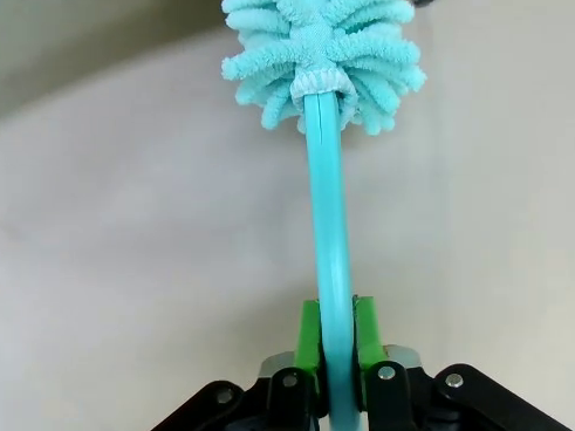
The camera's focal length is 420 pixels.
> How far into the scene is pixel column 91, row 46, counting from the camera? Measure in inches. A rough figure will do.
10
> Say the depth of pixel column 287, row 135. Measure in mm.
241
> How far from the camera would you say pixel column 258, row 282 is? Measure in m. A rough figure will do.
0.24
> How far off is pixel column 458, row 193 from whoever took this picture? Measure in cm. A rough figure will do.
24
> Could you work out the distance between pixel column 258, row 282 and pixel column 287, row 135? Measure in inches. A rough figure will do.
3
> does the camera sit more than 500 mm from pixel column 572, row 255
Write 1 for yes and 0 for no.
0
